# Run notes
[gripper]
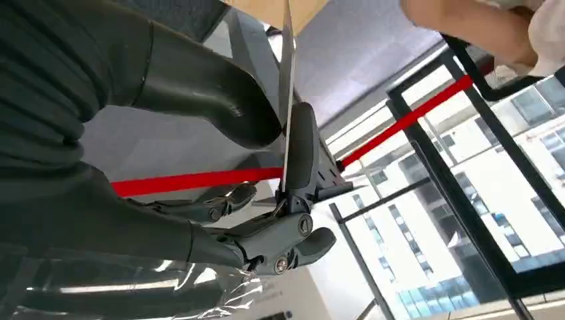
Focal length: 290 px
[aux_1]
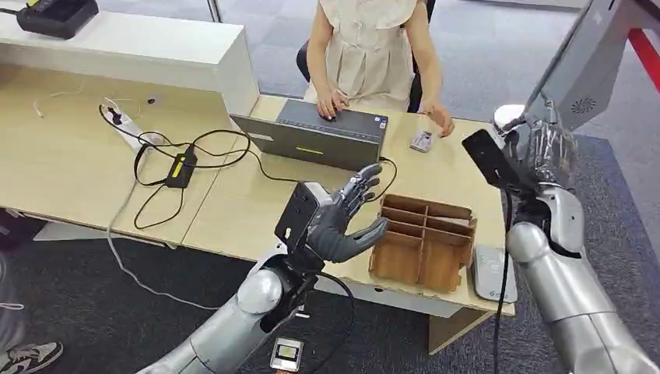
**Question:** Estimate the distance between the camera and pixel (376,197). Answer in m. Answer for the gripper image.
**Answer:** The image puts pixel (376,197) at a depth of 3.77 meters.

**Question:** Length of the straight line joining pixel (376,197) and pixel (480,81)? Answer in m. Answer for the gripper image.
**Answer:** The direct distance between pixel (376,197) and pixel (480,81) works out to 2.99 meters.

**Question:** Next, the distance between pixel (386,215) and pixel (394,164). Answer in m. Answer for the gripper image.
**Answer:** A straight line from pixel (386,215) to pixel (394,164) would be 0.65 meters long.

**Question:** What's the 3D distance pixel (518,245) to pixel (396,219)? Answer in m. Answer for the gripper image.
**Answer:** The Euclidean distance from pixel (518,245) to pixel (396,219) measures 1.20 meters.

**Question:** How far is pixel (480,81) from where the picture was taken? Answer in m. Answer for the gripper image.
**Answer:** The camera is separated from pixel (480,81) by 0.93 meters.

